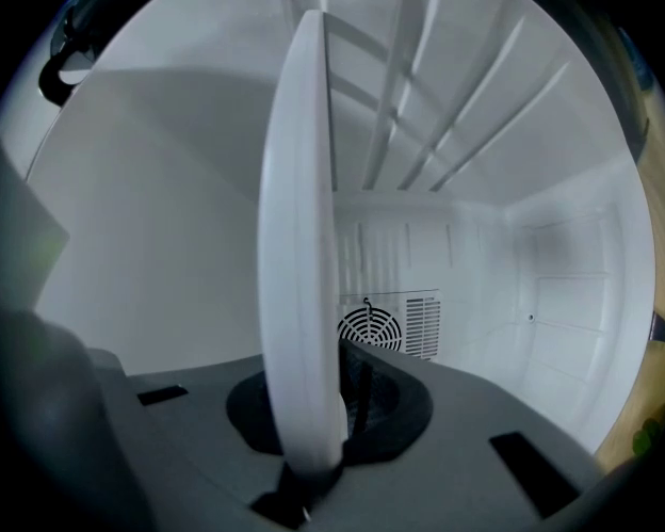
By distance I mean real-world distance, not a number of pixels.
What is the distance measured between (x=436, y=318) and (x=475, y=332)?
3.19 inches

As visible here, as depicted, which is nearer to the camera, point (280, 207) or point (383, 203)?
point (280, 207)

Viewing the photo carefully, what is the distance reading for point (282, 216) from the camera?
0.183ft

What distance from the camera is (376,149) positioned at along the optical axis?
0.10 m

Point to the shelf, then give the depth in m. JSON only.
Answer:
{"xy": [298, 262], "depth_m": 0.056}

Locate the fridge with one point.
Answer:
(548, 294)

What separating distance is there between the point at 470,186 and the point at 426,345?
20.2cm

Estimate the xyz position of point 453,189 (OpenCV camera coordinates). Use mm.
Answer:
(138, -88, 147)

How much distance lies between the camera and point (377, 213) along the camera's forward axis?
18.2 centimetres

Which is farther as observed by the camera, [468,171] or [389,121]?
[468,171]

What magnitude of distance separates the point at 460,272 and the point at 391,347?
13.4cm

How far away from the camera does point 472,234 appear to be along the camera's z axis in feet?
0.58

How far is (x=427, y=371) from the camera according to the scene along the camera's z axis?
0.205ft

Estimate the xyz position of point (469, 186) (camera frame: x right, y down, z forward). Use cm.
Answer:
(15.3, -9.0, 13.6)

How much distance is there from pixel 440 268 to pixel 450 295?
40 mm

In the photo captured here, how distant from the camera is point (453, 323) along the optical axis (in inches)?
7.04

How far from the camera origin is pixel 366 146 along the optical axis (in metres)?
0.10

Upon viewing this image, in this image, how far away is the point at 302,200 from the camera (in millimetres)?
56

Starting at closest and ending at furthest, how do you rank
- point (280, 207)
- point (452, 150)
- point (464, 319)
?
point (280, 207), point (452, 150), point (464, 319)

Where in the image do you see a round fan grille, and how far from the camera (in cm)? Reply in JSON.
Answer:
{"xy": [368, 328], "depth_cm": 17.9}
